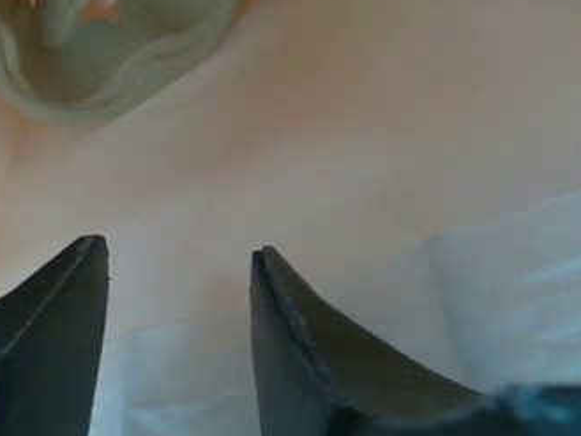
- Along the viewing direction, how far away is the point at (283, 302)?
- about 0.11 metres
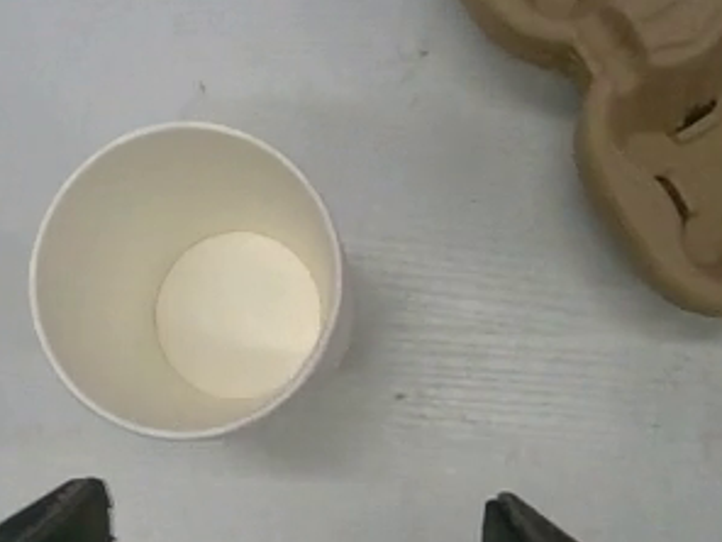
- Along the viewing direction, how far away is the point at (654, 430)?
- about 0.39 metres
